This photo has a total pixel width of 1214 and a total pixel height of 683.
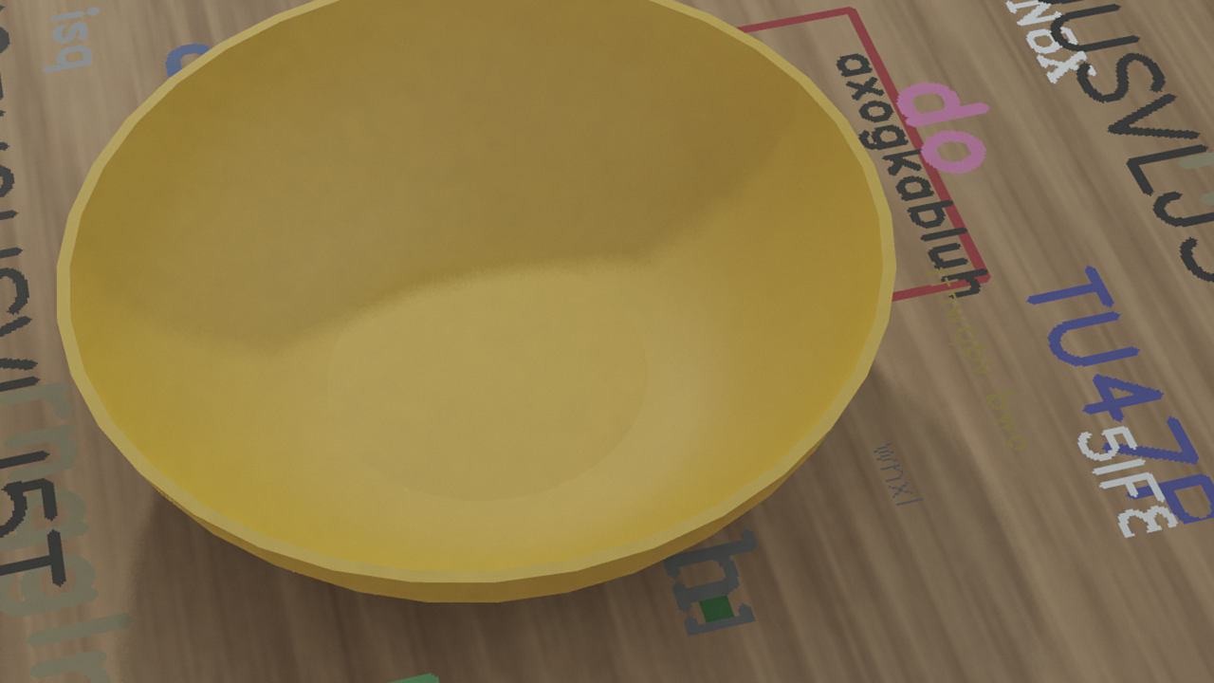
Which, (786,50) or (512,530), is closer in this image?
(512,530)

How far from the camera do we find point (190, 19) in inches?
26.34

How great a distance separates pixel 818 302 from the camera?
0.557m

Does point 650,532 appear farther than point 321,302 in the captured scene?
No

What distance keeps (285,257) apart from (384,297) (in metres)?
0.027

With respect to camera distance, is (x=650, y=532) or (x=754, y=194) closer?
(x=650, y=532)

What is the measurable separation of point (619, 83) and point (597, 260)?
4.7 cm

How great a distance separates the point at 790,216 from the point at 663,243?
1.47 inches

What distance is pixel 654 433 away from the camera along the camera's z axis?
56.0 centimetres

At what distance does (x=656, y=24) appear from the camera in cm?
59.5

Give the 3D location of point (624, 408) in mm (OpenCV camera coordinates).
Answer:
(4, 16, 566)

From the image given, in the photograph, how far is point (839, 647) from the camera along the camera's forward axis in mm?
524

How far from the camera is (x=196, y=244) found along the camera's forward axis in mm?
578

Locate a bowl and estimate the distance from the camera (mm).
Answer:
(476, 288), 593 mm

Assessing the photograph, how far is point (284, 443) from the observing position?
1.831 feet

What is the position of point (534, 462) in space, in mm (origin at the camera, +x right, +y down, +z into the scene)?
(-17, 29, 555)

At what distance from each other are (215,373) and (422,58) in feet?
0.341

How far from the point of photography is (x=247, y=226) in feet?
1.931
